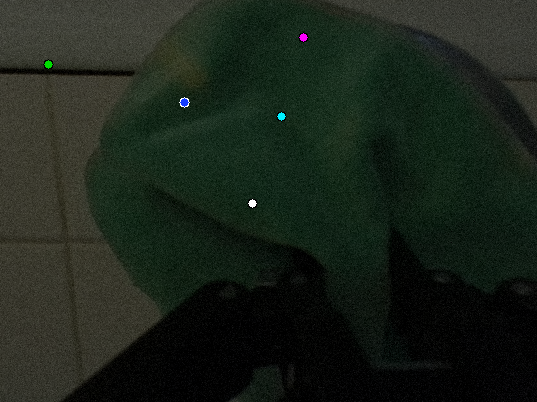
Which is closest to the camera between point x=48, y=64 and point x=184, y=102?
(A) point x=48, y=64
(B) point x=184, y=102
B
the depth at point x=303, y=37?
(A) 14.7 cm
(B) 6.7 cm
A
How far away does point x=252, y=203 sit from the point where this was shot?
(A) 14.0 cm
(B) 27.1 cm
A
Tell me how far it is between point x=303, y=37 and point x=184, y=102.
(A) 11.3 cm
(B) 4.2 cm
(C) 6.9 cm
B
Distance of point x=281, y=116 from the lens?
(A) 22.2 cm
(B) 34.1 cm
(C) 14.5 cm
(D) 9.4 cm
C
